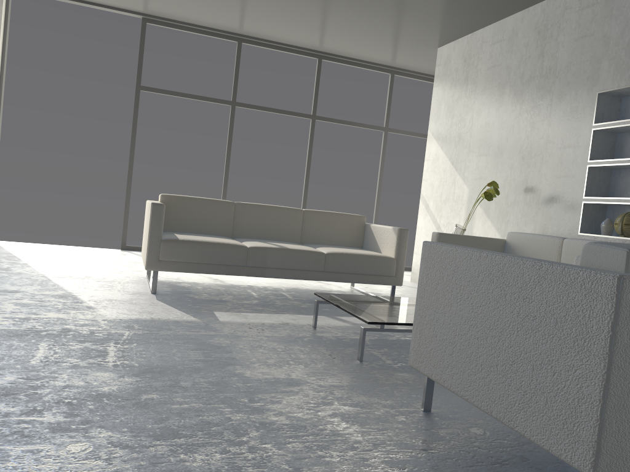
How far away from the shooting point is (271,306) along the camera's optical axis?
356cm

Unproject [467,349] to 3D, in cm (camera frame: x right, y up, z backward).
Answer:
(44, -33, -159)

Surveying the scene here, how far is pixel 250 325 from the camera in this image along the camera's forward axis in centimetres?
295

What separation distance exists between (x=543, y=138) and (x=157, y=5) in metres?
3.85

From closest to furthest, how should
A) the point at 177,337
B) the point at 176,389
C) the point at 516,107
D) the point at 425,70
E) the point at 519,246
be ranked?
1. the point at 176,389
2. the point at 177,337
3. the point at 519,246
4. the point at 516,107
5. the point at 425,70

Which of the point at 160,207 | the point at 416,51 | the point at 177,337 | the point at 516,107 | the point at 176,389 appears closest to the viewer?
the point at 176,389

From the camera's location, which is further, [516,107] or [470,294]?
[516,107]

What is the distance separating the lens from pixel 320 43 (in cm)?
607

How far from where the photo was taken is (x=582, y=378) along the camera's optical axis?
1.19 m

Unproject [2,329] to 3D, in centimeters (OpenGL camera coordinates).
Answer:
(-135, -40, -235)

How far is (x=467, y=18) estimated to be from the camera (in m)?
4.85

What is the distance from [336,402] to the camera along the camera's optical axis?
1.90 meters

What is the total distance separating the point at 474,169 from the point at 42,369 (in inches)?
160

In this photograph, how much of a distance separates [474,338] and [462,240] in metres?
2.56

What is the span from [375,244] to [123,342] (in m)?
2.50

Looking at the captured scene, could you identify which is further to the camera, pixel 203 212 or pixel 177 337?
pixel 203 212

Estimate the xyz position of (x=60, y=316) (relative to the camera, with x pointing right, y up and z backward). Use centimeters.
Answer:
(-126, -40, -269)

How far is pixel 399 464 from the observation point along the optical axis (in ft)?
4.82

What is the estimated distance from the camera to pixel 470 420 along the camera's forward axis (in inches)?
73.4

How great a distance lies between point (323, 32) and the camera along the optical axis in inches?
224

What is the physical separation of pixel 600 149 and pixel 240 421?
329 centimetres

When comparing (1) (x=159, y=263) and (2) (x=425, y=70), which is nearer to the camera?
(1) (x=159, y=263)

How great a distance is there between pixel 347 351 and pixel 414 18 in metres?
3.56
